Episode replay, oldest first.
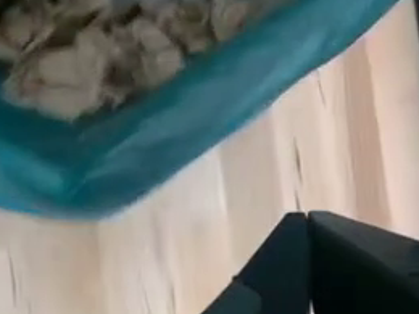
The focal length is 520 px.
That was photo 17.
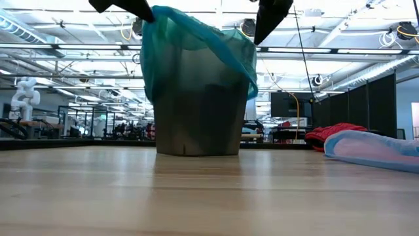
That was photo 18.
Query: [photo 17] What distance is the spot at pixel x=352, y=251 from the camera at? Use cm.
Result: 7
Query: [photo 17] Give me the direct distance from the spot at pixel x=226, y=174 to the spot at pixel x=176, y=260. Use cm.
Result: 7
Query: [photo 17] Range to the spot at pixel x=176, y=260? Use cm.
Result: 36
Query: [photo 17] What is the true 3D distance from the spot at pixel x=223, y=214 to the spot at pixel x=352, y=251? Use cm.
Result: 30
